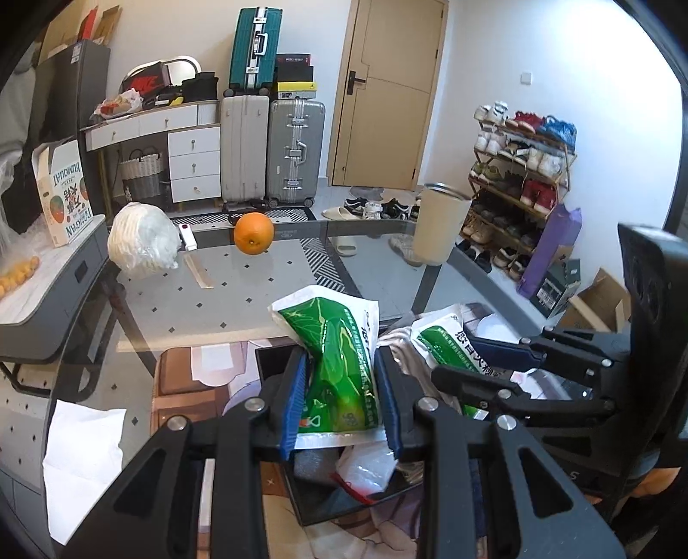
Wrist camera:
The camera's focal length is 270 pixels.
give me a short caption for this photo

a gripper holds a green and white packet over a cluttered glass table in a home.

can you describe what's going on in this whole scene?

a black gripper is holding a green and white packet above a dark tray on a glass table, with another similar packet nearby. an orange fruit, a beige cup and a white bundle are also on the table. behind it there's a room with suitcases, a white desk, a closed door and a rack full of shoes.

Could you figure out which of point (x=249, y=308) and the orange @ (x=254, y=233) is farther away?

orange @ (x=254, y=233)

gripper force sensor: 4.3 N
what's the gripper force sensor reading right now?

the gripper force sensor reads 4.3 N.

